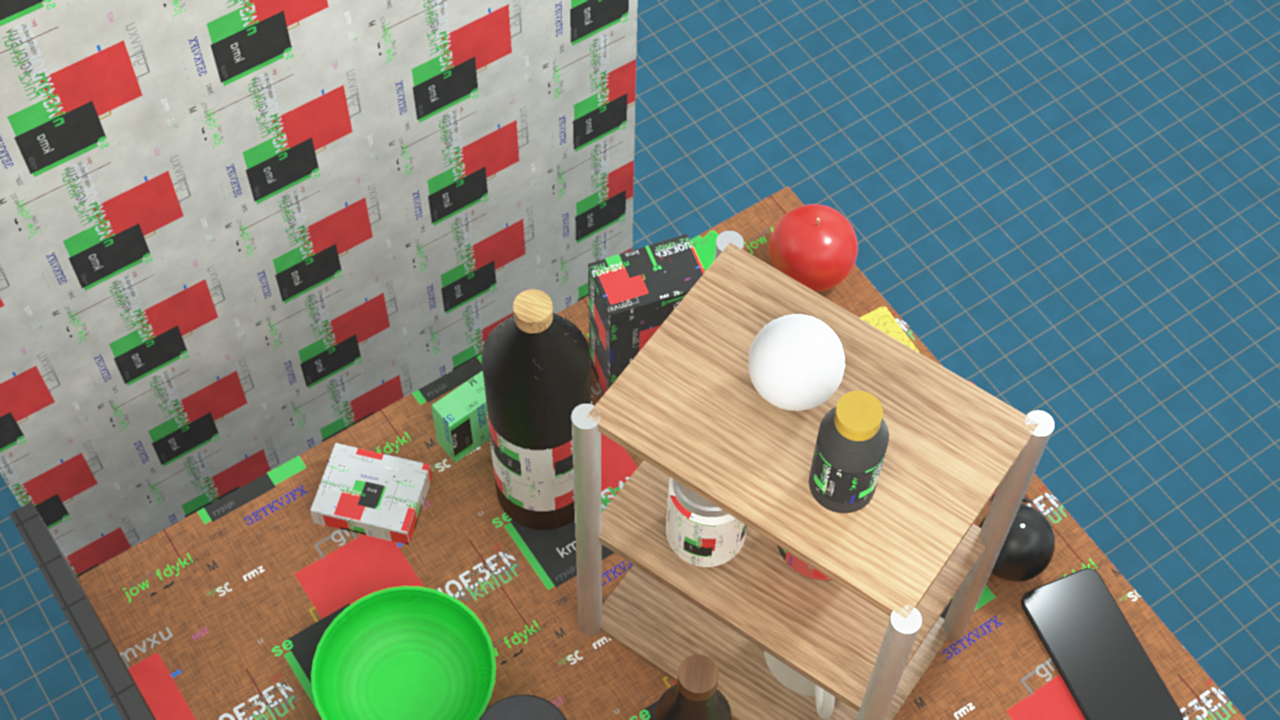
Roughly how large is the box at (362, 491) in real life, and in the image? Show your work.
True span ≈ 9.4 cm
Edges: (321, 482), (422, 505)
Apparent span = √((422 − 321)² + (505 − 482)²) = 104 px
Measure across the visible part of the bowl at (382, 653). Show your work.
True span ≈ 15.0 cm
Edges: (316, 653), (493, 653)
Apparent span = 493 − 316 = 177 px
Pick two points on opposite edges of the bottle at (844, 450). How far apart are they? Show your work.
True span ≈ 4.5 cm
Edges: (816, 443), (883, 460)
Apparent span = √((883 − 816)² + (460 − 443)²) = 69 px
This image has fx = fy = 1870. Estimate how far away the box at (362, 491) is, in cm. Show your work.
Depth = focal length × true span / apparent span = 1870 × 9.4 / 104 = 169.0 cm
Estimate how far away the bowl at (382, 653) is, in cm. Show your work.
Depth = focal length × true span / apparent span = 1870 × 15.0 / 177 = 158.5 cm
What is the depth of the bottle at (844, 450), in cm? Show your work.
Depth = focal length × true span / apparent span = 1870 × 4.5 / 69 = 122.0 cm
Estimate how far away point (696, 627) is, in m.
1.629
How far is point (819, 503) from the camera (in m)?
1.277
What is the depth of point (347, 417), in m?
2.324
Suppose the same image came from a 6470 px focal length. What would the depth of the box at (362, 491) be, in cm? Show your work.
Depth = focal length × true span / apparent span = 6470 × 9.4 / 104 = 584.8 cm
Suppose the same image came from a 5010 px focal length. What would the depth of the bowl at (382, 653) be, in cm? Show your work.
Depth = focal length × true span / apparent span = 5010 × 15.0 / 177 = 424.6 cm
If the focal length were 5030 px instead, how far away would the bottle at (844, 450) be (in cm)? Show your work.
Depth = focal length × true span / apparent span = 5030 × 4.5 / 69 = 328.0 cm
